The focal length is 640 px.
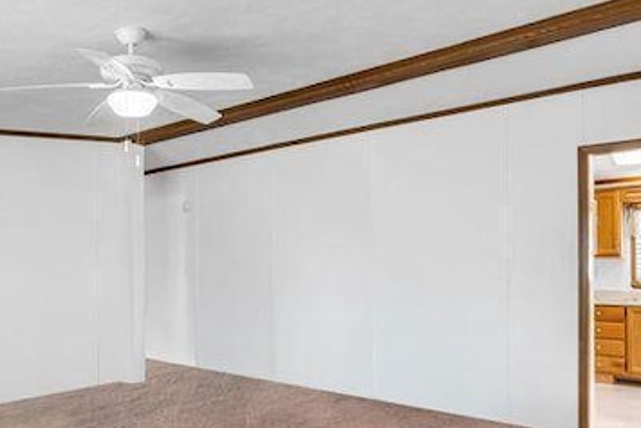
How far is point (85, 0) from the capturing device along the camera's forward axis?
115 inches

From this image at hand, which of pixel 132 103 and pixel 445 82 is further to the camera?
pixel 445 82

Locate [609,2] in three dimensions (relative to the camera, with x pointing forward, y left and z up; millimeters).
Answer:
(3415, -1386, 1026)

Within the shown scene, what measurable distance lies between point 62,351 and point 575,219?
4634 millimetres

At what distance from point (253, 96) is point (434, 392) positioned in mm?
2851

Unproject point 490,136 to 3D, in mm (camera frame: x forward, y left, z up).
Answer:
(5229, -1285, 593)

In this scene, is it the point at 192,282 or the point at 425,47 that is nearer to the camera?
the point at 425,47

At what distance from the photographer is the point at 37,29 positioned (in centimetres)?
325

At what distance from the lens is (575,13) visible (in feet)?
11.7

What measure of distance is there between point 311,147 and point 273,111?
43.7 inches

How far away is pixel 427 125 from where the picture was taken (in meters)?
5.59

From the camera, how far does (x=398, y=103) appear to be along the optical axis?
5.23 meters

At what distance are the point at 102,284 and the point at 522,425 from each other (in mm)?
4033

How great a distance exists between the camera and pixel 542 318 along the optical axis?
16.1 feet

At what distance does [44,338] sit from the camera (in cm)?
583

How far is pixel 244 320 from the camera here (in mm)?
6902

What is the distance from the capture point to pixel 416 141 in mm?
5647

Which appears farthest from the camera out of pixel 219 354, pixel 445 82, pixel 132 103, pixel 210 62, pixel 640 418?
pixel 219 354

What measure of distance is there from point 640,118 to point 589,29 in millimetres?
1166

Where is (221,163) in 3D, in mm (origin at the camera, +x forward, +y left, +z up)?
(7189, 1141, 571)

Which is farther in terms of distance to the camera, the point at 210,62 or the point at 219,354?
the point at 219,354

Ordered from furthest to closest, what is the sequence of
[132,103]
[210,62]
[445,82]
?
[445,82] > [210,62] > [132,103]

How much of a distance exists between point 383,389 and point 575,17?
3450 mm
